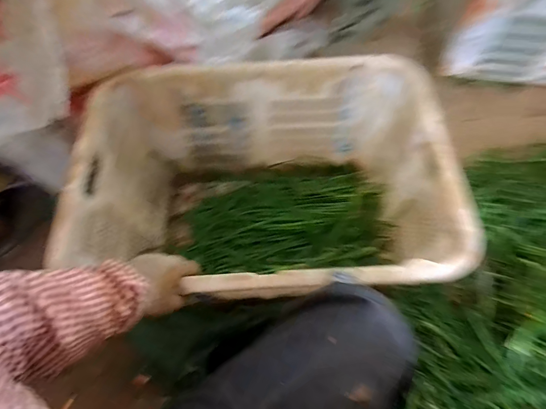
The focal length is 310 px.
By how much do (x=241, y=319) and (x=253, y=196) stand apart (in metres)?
0.321

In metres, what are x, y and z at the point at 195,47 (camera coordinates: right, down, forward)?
(-0.174, -0.351, 0.696)

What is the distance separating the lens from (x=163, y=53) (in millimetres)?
656

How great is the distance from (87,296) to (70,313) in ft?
0.081

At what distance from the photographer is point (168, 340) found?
654 millimetres

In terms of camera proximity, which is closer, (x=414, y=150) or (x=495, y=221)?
(x=414, y=150)

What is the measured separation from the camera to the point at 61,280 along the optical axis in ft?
1.119

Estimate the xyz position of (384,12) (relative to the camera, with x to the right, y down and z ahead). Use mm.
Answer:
(424, -732, 1189)

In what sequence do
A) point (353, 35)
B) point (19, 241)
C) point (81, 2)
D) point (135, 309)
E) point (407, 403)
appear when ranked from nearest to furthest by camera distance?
1. point (135, 309)
2. point (407, 403)
3. point (81, 2)
4. point (19, 241)
5. point (353, 35)

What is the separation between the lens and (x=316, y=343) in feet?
1.122

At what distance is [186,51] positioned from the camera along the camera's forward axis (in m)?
0.687

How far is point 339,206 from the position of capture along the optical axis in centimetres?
77.3

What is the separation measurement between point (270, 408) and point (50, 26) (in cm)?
70.9

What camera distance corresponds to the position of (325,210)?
30.55 inches

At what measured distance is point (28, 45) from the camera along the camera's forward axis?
552 mm

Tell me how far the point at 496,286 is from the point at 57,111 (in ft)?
3.077

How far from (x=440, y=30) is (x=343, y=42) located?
350 mm

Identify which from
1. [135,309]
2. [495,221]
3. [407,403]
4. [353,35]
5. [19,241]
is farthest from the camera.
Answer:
[353,35]

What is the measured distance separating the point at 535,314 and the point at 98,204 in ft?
2.681

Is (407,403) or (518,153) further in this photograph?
(518,153)

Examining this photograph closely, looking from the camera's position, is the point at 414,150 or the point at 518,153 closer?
the point at 414,150

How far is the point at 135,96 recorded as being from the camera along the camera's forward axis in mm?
679

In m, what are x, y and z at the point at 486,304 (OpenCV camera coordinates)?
(0.434, 0.204, 0.635)
